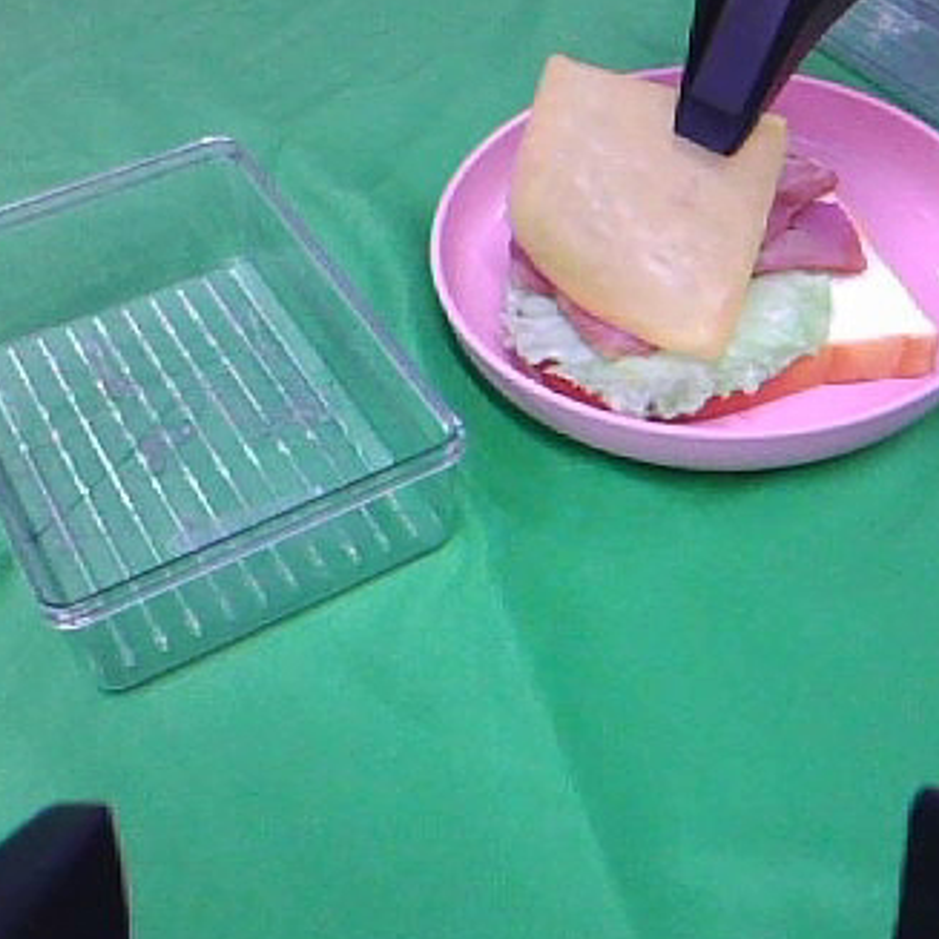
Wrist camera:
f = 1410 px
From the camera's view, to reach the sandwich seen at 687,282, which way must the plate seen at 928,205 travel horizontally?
left
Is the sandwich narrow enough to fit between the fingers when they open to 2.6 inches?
nope
